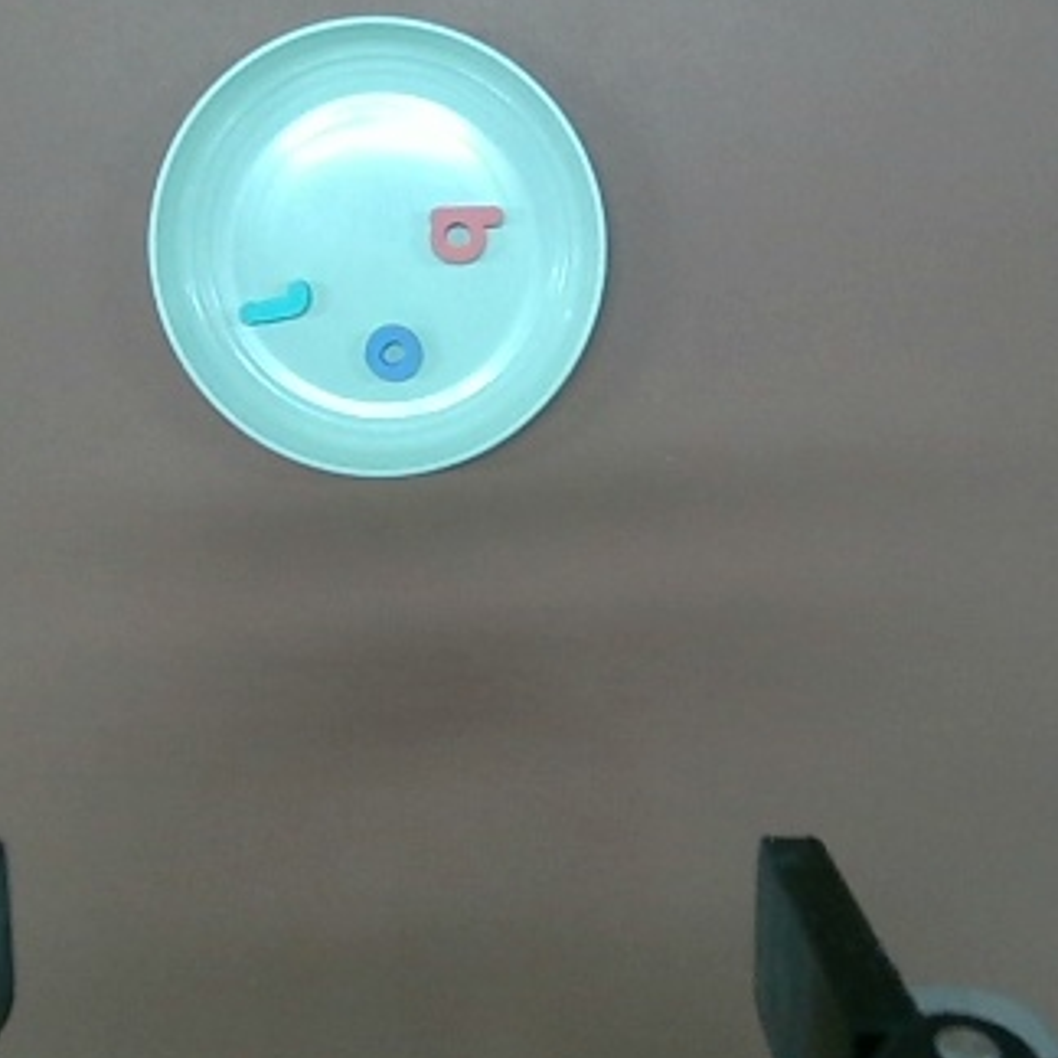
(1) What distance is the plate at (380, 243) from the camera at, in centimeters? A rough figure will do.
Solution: 57
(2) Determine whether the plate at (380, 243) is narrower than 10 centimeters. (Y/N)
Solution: N.
